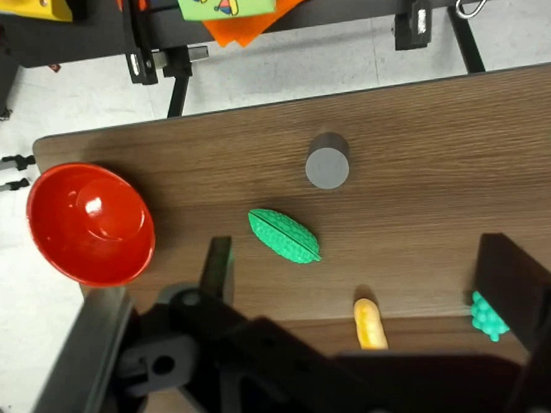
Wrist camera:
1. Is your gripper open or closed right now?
My gripper is open, with its fingers spread wide apart.
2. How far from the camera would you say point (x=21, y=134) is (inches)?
I'd estimate 55.0 inches.
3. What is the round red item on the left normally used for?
Holding food
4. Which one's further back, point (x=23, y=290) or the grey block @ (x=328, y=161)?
Probably point (x=23, y=290).
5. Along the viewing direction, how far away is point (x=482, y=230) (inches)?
Roughly 20.5 inches.
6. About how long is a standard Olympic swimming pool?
A standard Olympic swimming pool is 50 metres long.
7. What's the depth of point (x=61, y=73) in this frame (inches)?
I'd say 51.1 inches.
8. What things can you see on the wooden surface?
Red bowl, grey cylinder, green leaf-like object, yellow-orange object, teal bumpy object
